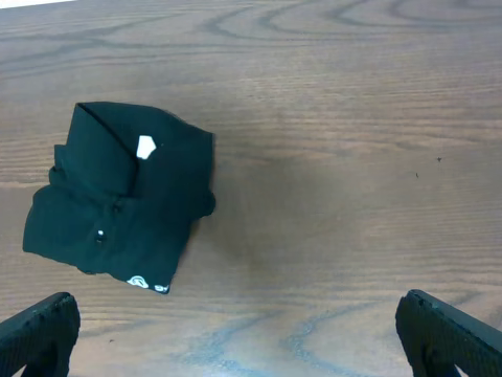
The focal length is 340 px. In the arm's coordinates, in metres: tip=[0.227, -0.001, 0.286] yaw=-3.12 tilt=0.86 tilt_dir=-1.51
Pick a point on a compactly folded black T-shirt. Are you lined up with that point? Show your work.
Compactly folded black T-shirt: pixel (120, 204)
Spot straight below the gripper: (249, 328)
Offset right in the image ≈ -0.139 m
Offset up in the image ≈ 0.123 m
Image right, in the arm's axes = (cos(yaw), sin(yaw)) = (cos(-3.12), sin(-3.12)) = (-1.000, -0.022)
Image up, in the arm's axes = (-sin(yaw), cos(yaw)) = (0.022, -1.000)
Move = offset right * image right + offset up * image up = -0.139 * (-1.000, -0.022) + 0.123 * (0.022, -1.000) = (0.142, -0.120) m
Goal = tip + move = (0.227, -0.001) + (0.142, -0.120) = (0.369, -0.121) m
Length of the move = sqrt(0.142^2 + (-0.120)^2) = 0.186 m
Lined up (within 0.02 m)? 0.186 >= 0.02, so no
